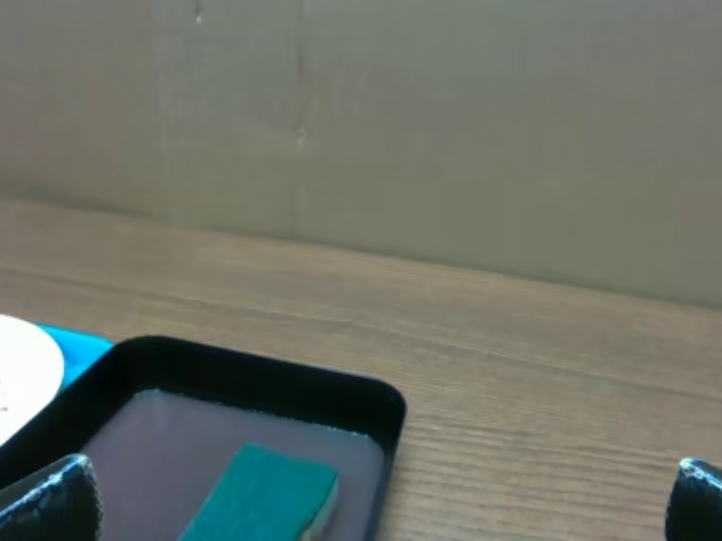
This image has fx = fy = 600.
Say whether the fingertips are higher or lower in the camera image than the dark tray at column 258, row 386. Lower
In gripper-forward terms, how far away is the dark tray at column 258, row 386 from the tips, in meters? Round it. Around 0.24 meters
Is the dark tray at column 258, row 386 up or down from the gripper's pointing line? Down
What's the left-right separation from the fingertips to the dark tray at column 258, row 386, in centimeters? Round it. 8 centimeters left
